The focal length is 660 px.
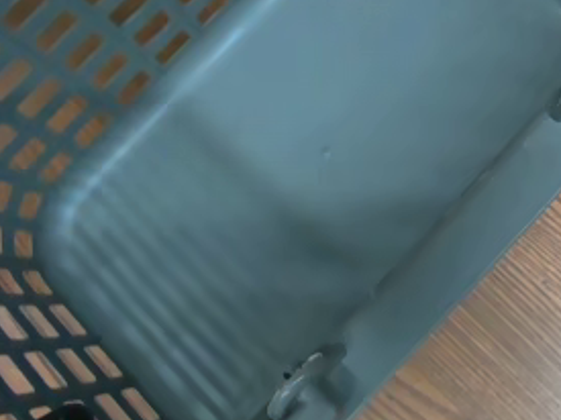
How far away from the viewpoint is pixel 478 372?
0.393m

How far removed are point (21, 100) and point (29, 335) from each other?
132mm

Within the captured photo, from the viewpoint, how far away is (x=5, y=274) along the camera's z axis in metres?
0.439

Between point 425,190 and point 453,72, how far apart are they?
3.18 inches

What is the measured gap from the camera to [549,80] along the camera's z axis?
397 millimetres

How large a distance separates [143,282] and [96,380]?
0.224 feet

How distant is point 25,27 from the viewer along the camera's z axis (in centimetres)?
38.4

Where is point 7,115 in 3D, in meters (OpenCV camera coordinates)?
(-0.149, -0.053, 0.415)

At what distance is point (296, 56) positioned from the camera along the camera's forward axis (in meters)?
0.457

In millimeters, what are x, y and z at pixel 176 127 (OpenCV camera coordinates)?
(-67, -56, 475)

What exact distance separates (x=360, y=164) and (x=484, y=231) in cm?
29.3

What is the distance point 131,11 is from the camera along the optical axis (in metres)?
0.416

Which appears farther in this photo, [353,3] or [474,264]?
[353,3]

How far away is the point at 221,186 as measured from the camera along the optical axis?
457 millimetres

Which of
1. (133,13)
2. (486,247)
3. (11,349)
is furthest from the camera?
(133,13)

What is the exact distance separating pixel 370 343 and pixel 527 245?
0.288 meters

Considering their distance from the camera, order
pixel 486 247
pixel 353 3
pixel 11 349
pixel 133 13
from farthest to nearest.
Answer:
pixel 353 3
pixel 133 13
pixel 11 349
pixel 486 247

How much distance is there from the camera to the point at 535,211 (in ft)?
0.447

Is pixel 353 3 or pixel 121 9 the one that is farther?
pixel 353 3

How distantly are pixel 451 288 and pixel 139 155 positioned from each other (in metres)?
0.367

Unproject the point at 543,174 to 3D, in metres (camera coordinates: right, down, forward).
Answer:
(0.057, -0.008, 0.136)

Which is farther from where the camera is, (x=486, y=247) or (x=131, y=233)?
(x=131, y=233)

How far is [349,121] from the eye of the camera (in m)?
0.437
